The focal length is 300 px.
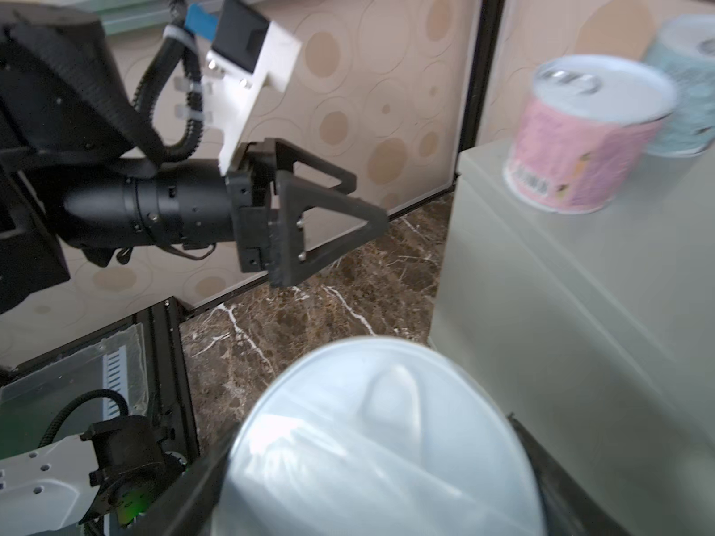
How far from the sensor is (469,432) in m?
0.07

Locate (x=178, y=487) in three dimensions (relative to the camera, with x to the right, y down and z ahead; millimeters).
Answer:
(-40, 46, 70)

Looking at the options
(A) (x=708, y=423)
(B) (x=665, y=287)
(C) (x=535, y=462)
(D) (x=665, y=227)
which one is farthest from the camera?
(D) (x=665, y=227)

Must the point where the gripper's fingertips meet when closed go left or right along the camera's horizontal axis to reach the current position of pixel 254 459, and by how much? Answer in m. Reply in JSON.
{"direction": "left", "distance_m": 0.030}

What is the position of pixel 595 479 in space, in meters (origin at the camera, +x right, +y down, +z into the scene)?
(0.184, 0.152, 0.221)

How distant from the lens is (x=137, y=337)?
587 mm

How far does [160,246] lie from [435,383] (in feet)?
0.69

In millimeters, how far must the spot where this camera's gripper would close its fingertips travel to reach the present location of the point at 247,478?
37

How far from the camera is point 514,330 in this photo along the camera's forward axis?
10.22 inches

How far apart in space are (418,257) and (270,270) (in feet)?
1.54

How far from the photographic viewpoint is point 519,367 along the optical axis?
10.67 inches

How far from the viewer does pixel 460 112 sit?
2.193 ft

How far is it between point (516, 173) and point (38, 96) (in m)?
0.27

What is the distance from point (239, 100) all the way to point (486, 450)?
0.693 feet

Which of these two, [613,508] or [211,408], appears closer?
[613,508]

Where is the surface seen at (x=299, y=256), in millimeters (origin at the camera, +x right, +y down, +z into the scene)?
(-36, -7, 193)

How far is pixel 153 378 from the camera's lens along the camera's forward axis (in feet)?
1.77

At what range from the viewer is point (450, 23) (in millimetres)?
521

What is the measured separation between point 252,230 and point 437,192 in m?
0.71

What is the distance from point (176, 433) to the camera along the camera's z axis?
475 millimetres

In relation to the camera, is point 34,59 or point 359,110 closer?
point 34,59

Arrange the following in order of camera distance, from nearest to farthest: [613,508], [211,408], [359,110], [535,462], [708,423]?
[535,462] < [708,423] < [613,508] < [211,408] < [359,110]

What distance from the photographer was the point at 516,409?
11.86 inches

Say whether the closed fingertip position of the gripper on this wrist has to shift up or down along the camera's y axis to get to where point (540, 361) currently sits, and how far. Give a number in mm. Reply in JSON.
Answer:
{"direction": "down", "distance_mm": 23}

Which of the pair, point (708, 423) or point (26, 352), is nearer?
point (708, 423)

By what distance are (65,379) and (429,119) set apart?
2.703 feet

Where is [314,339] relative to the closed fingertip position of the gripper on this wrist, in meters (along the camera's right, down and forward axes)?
(-0.080, 0.070, 0.452)
